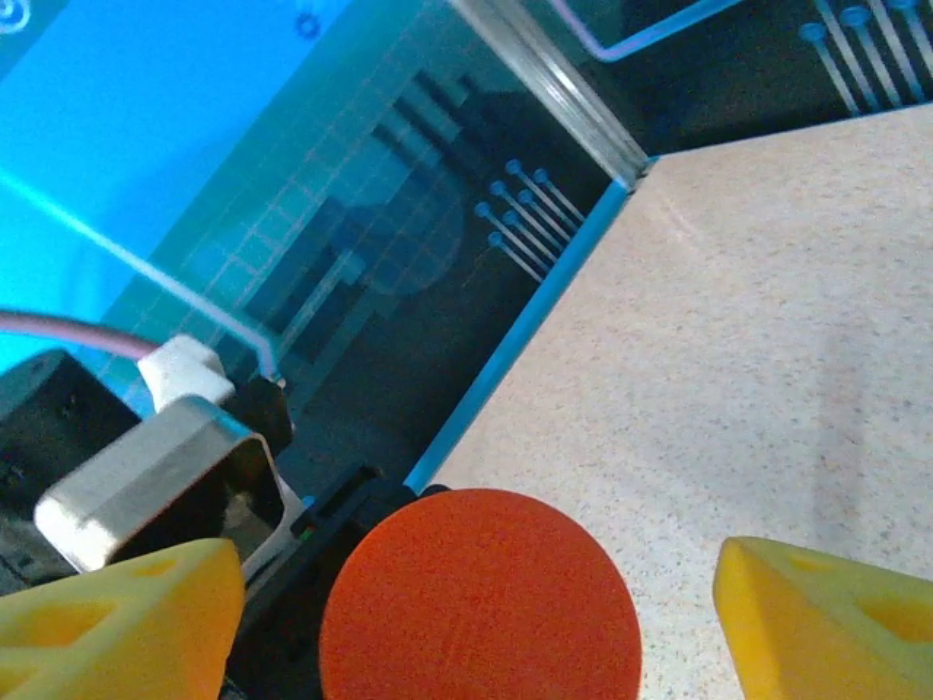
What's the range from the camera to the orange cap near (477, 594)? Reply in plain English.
Looks like 8.8 centimeters.
